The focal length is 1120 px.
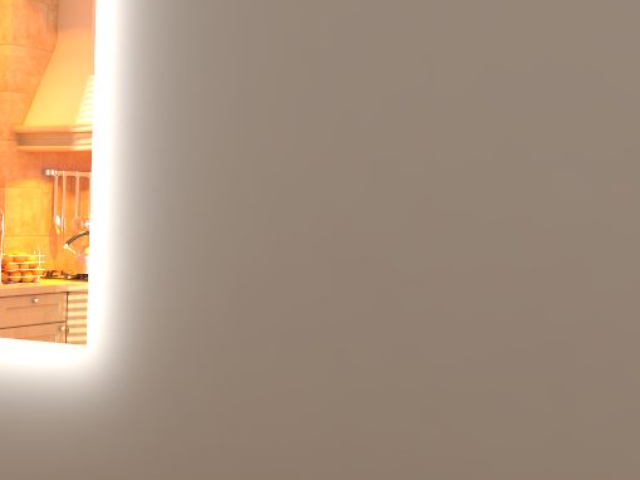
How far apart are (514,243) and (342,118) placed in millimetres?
503

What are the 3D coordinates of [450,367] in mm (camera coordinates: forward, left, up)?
(2400, -282, -274)

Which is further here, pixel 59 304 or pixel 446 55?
pixel 59 304

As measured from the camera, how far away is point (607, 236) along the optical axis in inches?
87.1

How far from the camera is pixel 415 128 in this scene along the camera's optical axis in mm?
2436

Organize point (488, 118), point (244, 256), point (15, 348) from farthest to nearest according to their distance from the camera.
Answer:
point (15, 348) > point (244, 256) > point (488, 118)

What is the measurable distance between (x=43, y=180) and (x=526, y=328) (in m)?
4.35

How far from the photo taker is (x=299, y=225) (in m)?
2.60

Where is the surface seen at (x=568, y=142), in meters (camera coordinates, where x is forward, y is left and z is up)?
(2.25, -0.51, 0.20)

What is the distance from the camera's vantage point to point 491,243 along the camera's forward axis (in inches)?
92.4

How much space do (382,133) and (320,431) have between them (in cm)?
69

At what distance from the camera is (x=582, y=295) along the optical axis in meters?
2.24

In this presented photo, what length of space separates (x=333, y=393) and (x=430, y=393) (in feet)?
0.80

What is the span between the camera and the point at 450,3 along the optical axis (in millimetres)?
2386

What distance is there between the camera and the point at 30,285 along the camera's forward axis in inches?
218

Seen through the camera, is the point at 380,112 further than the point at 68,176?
No

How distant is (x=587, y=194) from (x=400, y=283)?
0.47 m

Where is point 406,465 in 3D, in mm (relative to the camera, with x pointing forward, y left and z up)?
(2460, -191, -491)

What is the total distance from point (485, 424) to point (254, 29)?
3.50 feet

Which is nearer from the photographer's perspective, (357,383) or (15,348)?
(357,383)

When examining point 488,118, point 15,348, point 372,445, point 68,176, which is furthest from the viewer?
point 68,176

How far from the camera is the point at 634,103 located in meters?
2.18

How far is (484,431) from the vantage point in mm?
2362
